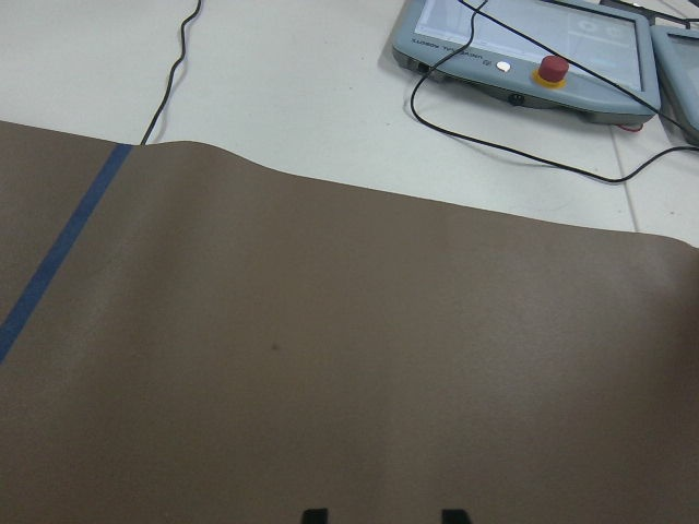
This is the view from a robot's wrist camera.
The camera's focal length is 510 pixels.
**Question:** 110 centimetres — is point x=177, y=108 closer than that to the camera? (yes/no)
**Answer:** yes

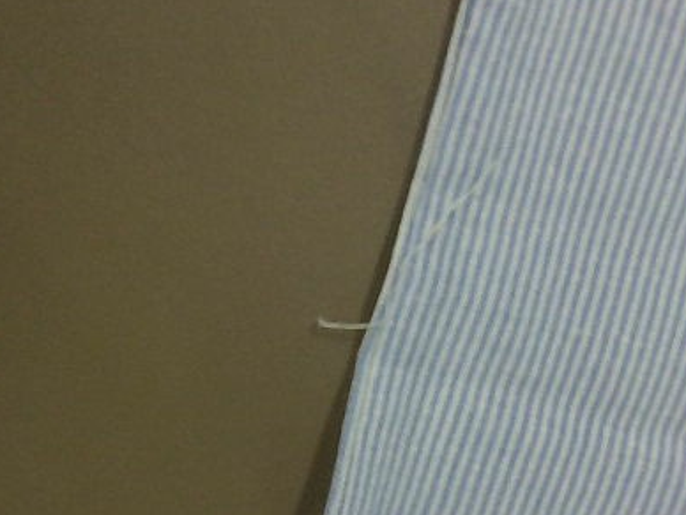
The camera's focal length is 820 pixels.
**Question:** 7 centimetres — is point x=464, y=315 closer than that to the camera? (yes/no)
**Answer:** no

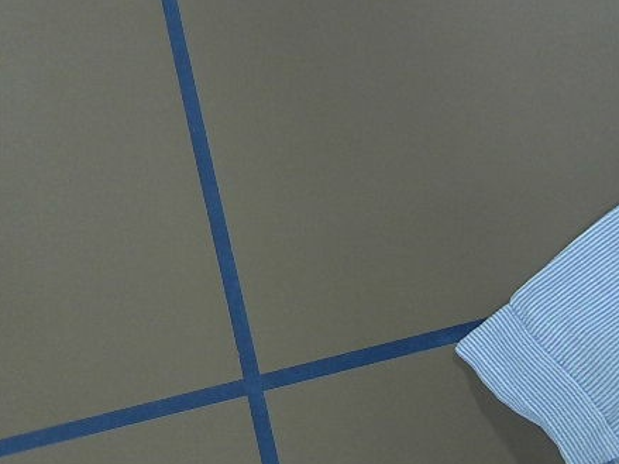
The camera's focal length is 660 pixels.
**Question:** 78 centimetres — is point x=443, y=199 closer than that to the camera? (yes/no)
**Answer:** yes

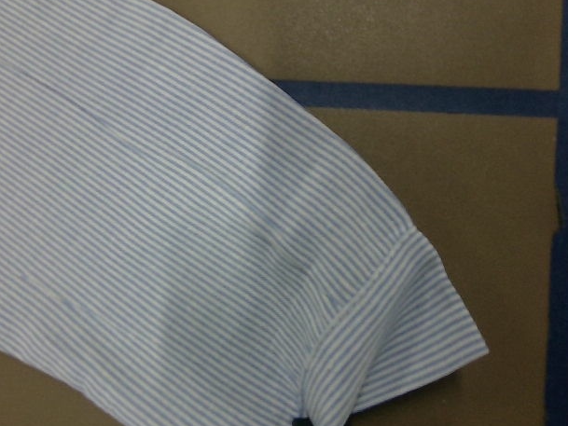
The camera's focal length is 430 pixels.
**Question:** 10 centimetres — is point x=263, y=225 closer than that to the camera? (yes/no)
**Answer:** no

